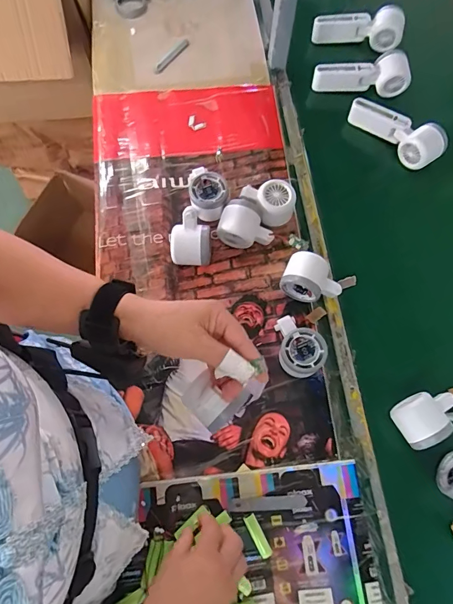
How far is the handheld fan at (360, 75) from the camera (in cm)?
71.0
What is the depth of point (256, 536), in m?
0.46
